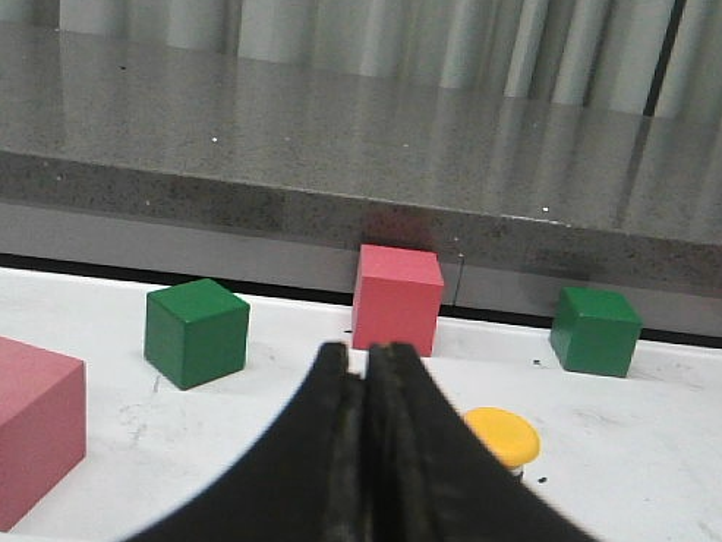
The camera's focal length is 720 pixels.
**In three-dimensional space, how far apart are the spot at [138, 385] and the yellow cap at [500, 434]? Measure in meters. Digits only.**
0.238

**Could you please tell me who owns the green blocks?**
I can't tell from the photo who owns them.

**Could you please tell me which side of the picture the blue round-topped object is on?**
It's on the right, but it's yellow.

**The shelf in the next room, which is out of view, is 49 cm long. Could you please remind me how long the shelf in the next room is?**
49 cm

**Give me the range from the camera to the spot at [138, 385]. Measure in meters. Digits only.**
0.459

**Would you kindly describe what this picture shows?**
Red and green blocks and a small yellow round-topped object sit on a white surface, with a dark blurry gripper in front and a speckled grey slab behind.

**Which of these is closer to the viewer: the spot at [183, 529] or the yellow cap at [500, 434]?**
spot at [183, 529]

